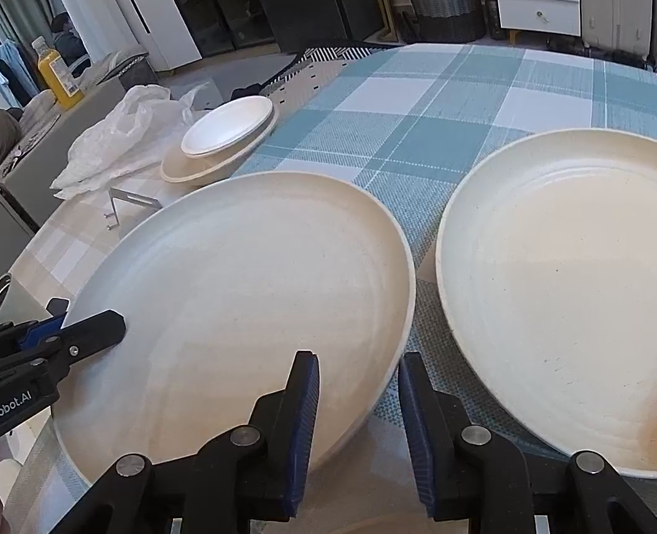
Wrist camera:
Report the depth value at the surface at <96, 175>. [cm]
63.8 cm
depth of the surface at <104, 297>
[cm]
20.3 cm
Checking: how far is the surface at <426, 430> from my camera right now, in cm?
8.0 cm
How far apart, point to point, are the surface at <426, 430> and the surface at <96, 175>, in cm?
76.9 cm
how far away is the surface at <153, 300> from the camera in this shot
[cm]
21.6 cm
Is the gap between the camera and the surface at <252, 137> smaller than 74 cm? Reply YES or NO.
YES
